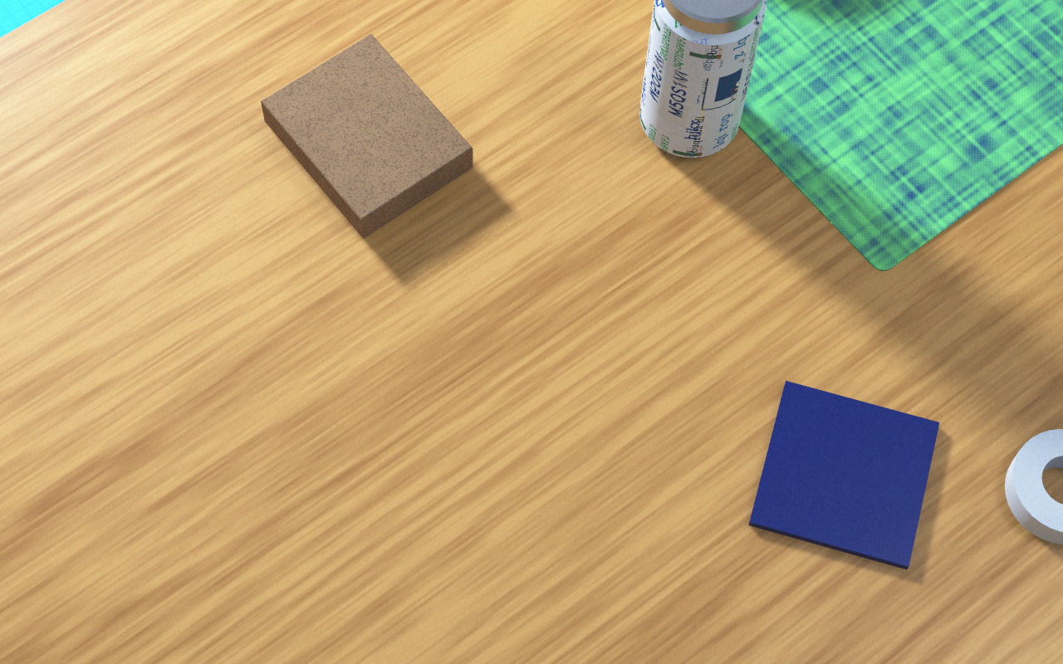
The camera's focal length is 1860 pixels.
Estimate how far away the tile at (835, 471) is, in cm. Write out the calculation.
Physical size ≈ 9.6 cm
Edge pixels: (766, 453), (923, 496)
Apparent size = √((923 - 766)² + (496 - 453)²) = 163 px
Depth = focal length × physical size / apparent size = 1860 × 9.6 / 163 = 109.5 cm
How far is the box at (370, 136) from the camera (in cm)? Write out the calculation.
Physical size ≈ 11.5 cm
Edge pixels: (313, 68), (423, 199)
Apparent size = √((423 - 313)² + (199 - 68)²) = 171 px
Depth = focal length × physical size / apparent size = 1860 × 11.5 / 171 = 125.1 cm
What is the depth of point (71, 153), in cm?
120.1
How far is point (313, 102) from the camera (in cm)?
119.2
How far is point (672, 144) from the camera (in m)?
1.193
